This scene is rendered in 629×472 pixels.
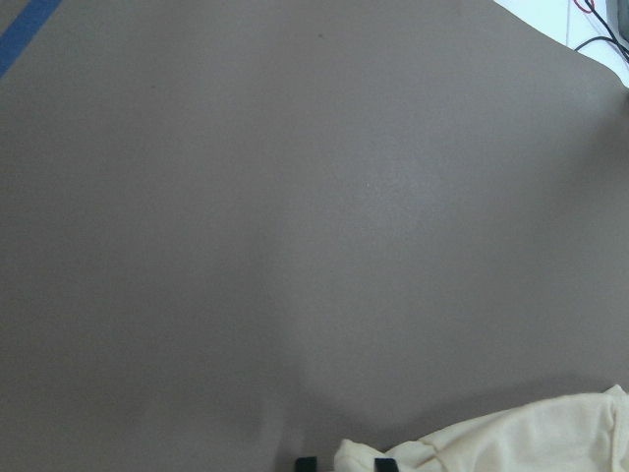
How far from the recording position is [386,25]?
0.933 ft

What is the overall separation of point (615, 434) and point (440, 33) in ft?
0.854

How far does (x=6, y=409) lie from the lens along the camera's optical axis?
0.155m

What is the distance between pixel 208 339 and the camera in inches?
7.34

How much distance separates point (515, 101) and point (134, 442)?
29.8 cm

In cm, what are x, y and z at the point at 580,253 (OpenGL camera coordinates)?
(16.7, -0.9, -28.7)

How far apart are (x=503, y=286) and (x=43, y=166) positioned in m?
0.232

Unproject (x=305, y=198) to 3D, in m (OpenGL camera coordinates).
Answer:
(-0.005, 0.020, -0.224)

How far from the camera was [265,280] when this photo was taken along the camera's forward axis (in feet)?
0.668

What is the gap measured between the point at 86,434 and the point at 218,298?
0.221 ft

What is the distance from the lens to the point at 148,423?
169mm

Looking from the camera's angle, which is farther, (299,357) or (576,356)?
(576,356)

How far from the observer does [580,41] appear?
56.2 cm

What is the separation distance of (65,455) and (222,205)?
11.2 cm

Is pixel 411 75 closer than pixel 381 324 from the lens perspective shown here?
No

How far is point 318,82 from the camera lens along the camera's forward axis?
0.250 meters

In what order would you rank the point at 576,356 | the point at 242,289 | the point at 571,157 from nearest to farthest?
the point at 242,289
the point at 576,356
the point at 571,157

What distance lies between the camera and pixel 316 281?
213mm

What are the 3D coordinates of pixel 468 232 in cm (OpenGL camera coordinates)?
(8.6, 0.3, -25.7)

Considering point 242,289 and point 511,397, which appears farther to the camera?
point 511,397

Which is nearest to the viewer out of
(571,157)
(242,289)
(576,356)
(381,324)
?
(242,289)

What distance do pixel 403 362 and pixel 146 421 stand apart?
0.115 meters

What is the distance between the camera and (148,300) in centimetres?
18.3
